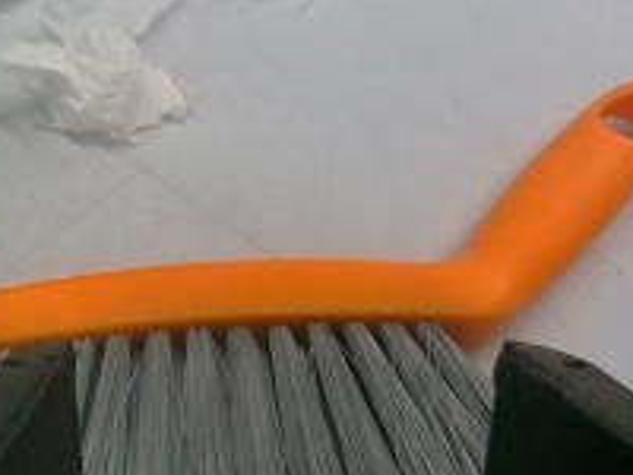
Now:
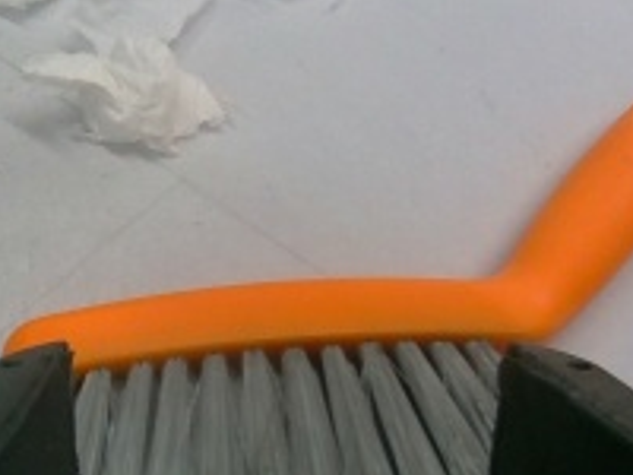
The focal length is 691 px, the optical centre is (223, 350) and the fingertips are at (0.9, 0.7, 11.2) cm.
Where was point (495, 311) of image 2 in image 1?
[450, 295]
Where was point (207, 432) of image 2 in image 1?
[146, 406]
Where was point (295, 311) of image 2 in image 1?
[248, 291]
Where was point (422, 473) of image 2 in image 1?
[367, 453]
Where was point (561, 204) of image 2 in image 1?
[520, 193]
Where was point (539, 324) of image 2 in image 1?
[494, 309]
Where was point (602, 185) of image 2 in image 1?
[561, 175]
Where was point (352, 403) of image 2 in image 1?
[297, 382]
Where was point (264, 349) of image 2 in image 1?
[209, 327]
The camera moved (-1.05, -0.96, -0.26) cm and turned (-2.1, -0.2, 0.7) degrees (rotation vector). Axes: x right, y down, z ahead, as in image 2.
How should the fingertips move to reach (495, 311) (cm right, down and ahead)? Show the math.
In image 1: (450, 295)
Lens distortion: small
Corrected for the turn = (450, 295) rotated by (2.1, 0.2, -0.7) degrees = (453, 267)
Shift in y = 267 − 311 = -44 px
Pixels from centre = 267 − 350 = -83 px
Depth = (focal length × move down − pixels from centre × move ahead) ÷ shift = (691 × (-0.96) − (-83) × (-0.26)) ÷ (-44) = (-663.36 − 21.58) ÷ (-44) = -684.94 ÷ (-44) = 15.6 cm
Right of the camera = (x − centre x) × depth ÷ focal length = (495 − 223) × 15.6 ÷ 691 = 6.1 cm
Down from the camera = (y − centre y) × depth ÷ focal length = (311 − 350) × 15.6 ÷ 691 = -0.9 cm
From the fingertips = (right, down, depth) − fingertips = (6.1, -0.9, 15.6) − (0.9, 0.7, 11.2) = (5.2, -1.6, 4.4) cm
Is that point where the fingertips would close? no
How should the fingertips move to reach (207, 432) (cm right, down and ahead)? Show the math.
In image 1: (146, 406)
Lens distortion: small
Corrected for the turn = (146, 406) rotated by (2.1, 0.2, -0.7) degrees = (149, 381)
Shift in x = 149 − 207 = -58 px
Pixels from centre = 149 − 223 = -74 px
Depth = (focal length × move right − pixels from centre × move ahead) ÷ shift = (691 × (-1.05) − (-74) × (-0.26)) ÷ (-58) = (-725.55 − 19.24) ÷ (-58) = -744.79 ÷ (-58) = 12.8 cm
Right of the camera = (x − centre x) × depth ÷ focal length = (207 − 223) × 12.8 ÷ 691 = -0.3 cm
Down from the camera = (y − centre y) × depth ÷ focal length = (432 − 350) × 12.8 ÷ 691 = 1.5 cm
From the fingertips = (right, down, depth) − fingertips = (-0.3, 1.5, 12.8) − (0.9, 0.7, 11.2) = (-1.2, 0.8, 1.6) cm
Is that point where the fingertips would close? maybe
